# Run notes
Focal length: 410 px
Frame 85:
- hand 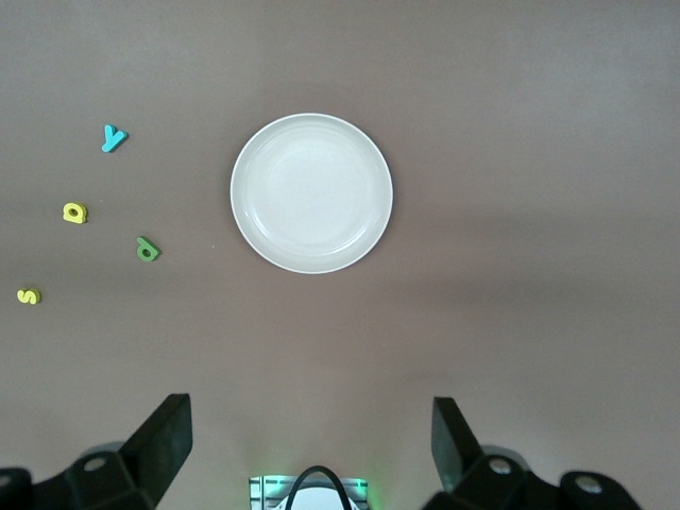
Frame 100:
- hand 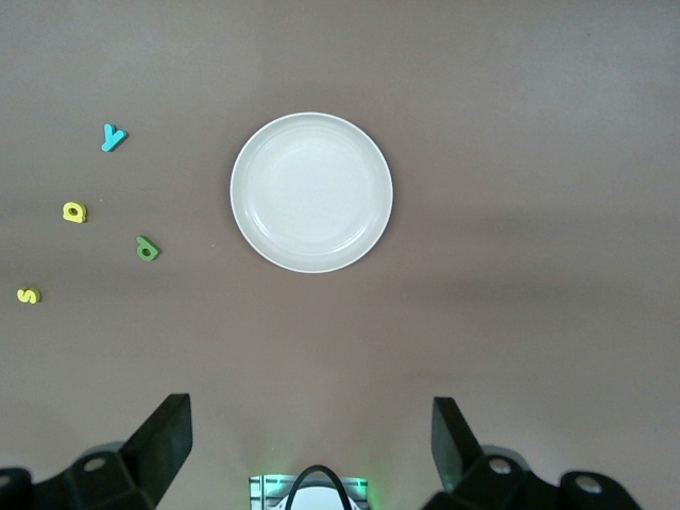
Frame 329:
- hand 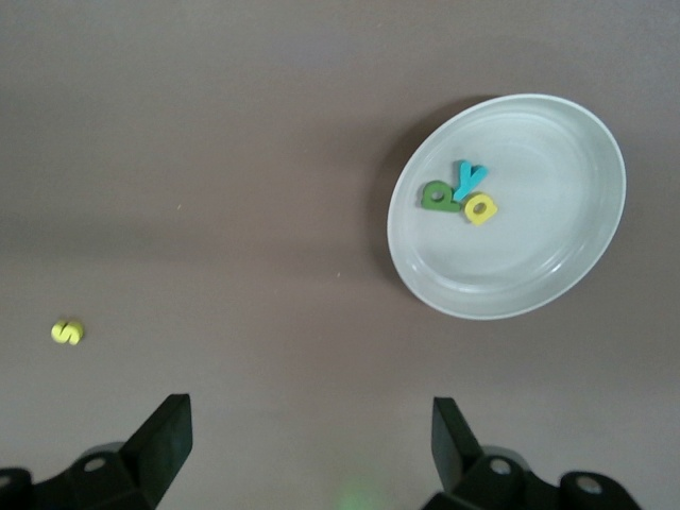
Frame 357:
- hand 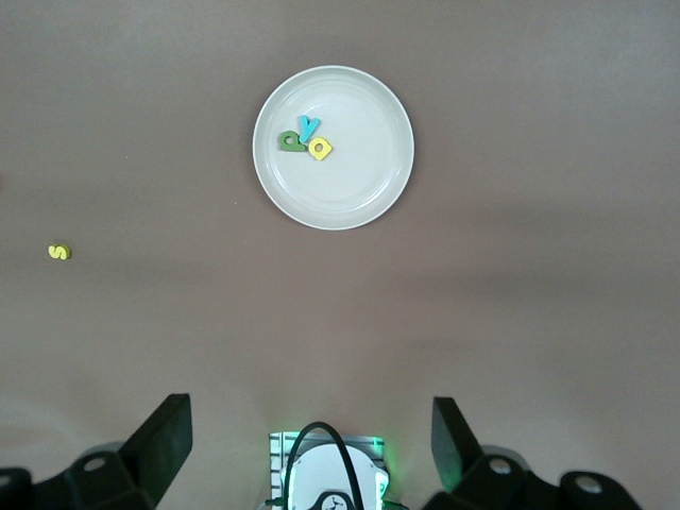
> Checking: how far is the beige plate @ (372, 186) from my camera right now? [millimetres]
540mm
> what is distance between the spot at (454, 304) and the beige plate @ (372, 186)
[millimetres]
215mm
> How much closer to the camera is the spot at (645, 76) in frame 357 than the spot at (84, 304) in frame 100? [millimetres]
82mm
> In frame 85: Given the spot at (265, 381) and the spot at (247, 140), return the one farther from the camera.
the spot at (265, 381)
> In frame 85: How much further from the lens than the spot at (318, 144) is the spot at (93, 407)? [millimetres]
123mm
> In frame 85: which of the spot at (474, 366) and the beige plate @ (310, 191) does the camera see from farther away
the spot at (474, 366)
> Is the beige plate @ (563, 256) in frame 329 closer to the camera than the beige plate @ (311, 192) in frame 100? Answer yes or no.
yes
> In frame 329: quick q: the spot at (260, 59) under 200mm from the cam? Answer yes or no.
no
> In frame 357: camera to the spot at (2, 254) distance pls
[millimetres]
591mm
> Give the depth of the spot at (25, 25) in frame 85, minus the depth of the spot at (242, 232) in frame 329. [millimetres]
101mm
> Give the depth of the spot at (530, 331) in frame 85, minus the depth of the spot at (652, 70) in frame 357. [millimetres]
108mm
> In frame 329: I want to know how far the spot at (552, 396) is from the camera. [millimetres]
468mm
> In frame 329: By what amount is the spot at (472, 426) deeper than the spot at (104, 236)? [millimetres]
127mm
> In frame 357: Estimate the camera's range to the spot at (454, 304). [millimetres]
604mm
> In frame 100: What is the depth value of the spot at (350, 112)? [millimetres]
497mm
